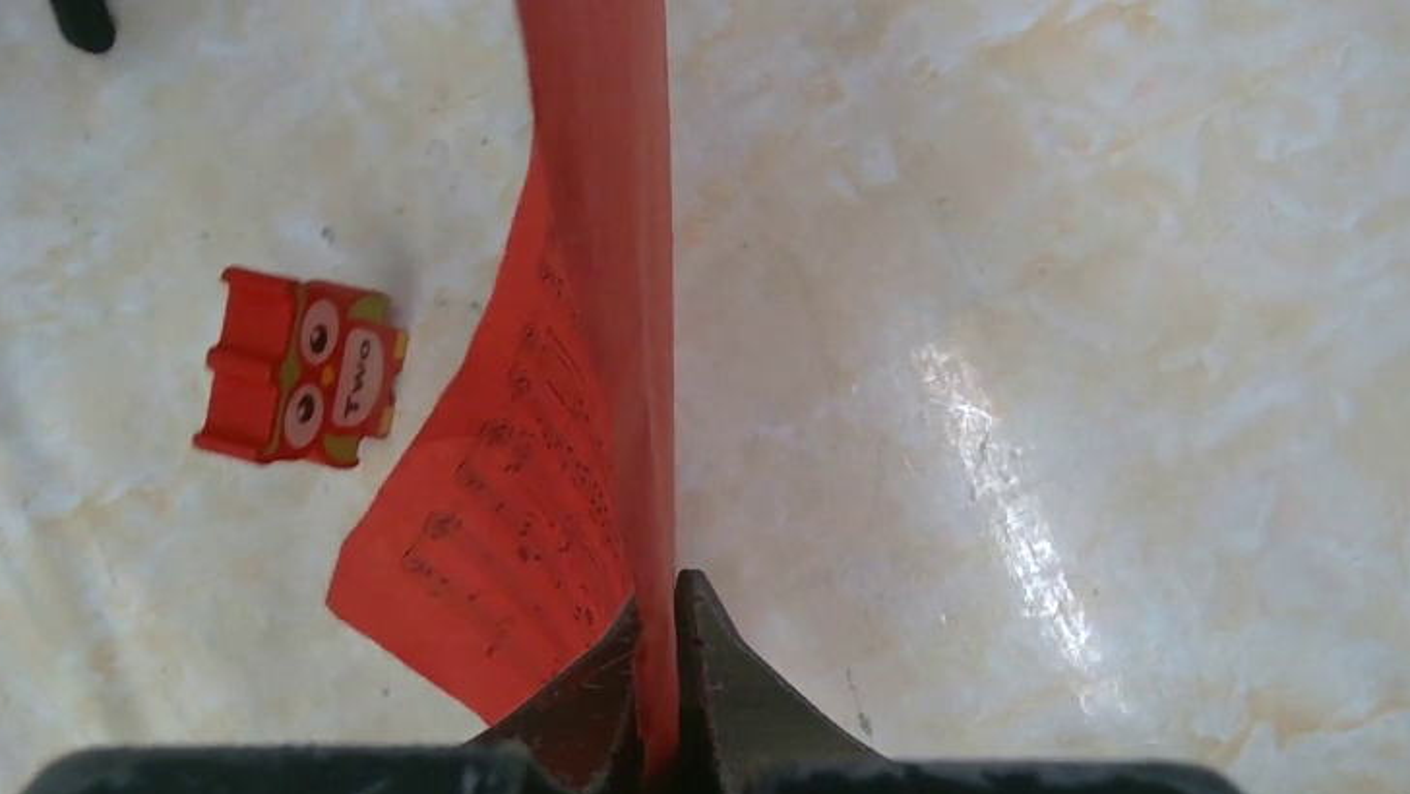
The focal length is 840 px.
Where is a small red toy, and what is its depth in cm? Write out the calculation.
Position in the image: (306, 357)
Edges: (286, 458), (320, 281)
Size in the image = √((320 − 286)² + (458 − 281)²) = 180 px
Actual size ≈ 4.8 cm
Distance = focal length × actual size / size in the image = 840 × 4.8 / 180 = 22.4 cm
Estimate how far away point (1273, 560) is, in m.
0.249
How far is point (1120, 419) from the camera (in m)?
0.251
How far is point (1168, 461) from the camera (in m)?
0.251
